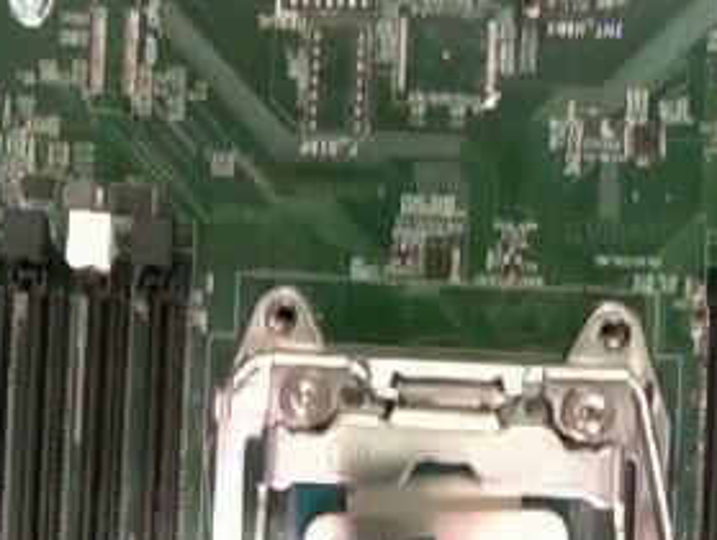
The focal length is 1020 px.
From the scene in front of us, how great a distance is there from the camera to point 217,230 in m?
0.17

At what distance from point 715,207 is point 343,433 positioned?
73 millimetres

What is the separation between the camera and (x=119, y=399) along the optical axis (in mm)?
172

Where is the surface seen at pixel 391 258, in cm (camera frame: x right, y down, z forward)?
(0.6, -0.2, 17.4)

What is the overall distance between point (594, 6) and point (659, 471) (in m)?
0.08

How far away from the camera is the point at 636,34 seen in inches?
6.77

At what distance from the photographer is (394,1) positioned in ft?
0.56

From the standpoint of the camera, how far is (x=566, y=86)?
173mm

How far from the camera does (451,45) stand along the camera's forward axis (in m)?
0.17

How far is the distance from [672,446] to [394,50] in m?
0.08

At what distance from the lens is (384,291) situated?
17.5 cm

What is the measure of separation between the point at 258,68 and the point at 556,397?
0.07 meters

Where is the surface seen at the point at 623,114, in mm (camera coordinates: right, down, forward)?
(45, -27, 173)

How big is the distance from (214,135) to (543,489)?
0.263ft

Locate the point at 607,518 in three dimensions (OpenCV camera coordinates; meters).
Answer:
(0.041, 0.040, 0.173)

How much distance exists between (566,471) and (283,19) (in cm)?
8.9

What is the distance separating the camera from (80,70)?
0.17 m

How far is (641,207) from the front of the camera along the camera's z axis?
6.84 inches
